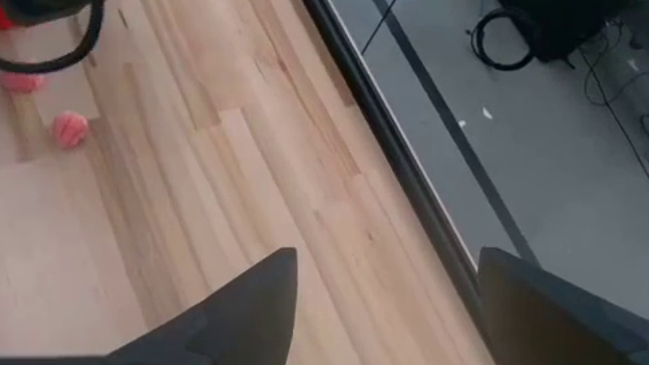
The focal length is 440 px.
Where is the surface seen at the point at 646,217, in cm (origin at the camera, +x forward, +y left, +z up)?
(203.2, -160.1, -17.3)

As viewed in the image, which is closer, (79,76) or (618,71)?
(79,76)

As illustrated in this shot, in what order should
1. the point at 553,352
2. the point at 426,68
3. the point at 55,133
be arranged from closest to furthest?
1. the point at 553,352
2. the point at 55,133
3. the point at 426,68

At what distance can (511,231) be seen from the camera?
5.500 ft

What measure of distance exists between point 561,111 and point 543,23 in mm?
455

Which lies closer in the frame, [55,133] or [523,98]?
[55,133]

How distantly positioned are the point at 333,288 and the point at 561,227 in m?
1.719

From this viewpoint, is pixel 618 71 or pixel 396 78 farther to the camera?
pixel 618 71

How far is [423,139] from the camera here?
5.562 feet

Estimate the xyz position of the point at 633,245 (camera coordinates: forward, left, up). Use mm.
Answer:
(1924, -1451, -295)

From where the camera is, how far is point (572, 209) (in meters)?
1.859

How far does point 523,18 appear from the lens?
6.928ft

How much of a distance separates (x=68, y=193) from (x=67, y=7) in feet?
0.471

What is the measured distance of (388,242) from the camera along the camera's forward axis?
17.23 inches

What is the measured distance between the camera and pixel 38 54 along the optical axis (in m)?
0.387

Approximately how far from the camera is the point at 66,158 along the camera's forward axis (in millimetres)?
360

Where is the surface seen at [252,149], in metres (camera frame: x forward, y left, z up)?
(0.424, 0.069, 0.032)

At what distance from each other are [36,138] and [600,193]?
2.229 meters

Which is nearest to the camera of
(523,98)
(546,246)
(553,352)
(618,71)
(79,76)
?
(553,352)

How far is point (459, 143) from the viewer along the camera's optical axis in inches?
69.13

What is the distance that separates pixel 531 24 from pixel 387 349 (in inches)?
86.77

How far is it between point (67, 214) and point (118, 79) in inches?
5.20

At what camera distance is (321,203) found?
427 mm
